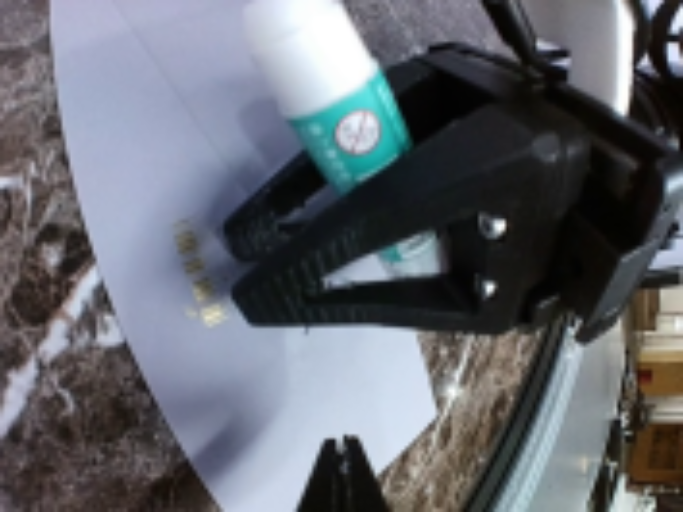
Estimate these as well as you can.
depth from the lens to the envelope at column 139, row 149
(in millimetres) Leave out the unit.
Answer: 97
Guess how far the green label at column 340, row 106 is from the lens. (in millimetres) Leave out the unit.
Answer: 69
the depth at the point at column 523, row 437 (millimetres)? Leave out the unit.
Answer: 244
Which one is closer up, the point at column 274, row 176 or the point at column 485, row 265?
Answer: point at column 485, row 265
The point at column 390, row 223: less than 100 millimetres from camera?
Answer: Yes
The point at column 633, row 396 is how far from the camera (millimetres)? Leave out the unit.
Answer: 2647
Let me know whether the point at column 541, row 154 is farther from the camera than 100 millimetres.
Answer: No
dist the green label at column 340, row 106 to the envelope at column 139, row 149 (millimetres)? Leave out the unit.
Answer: 67
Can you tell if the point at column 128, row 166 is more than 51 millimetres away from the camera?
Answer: Yes
